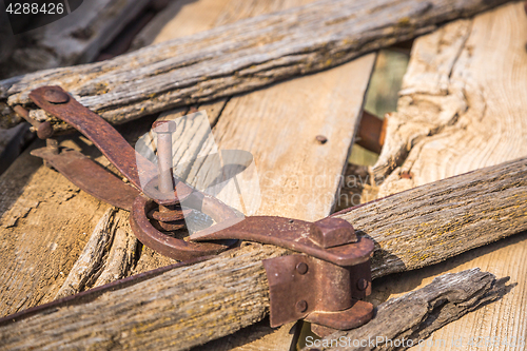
From the lens, the wagon part at (289, 276) is about 53.8 centimeters away.
The metal bracket at (313, 272) is at a depth of 54.7 centimeters.
From the metal bracket at (313, 272) to the rusty bolt at (332, 232) it is 4.3 centimeters.
As the crow flies, the wagon part at (289, 276) to the metal pin at (164, 155) is 15.9 centimeters.
Out of the spot at (51, 181) and the spot at (326, 275), closest to the camera is the spot at (326, 275).
The camera is separated from the metal pin at (164, 155) by 58.4 centimeters.
Of the spot at (56, 99) and the spot at (332, 247), the lower depth value goes to the spot at (332, 247).
The camera sees the rusty bolt at (332, 232) at a depth of 52.7 centimeters.
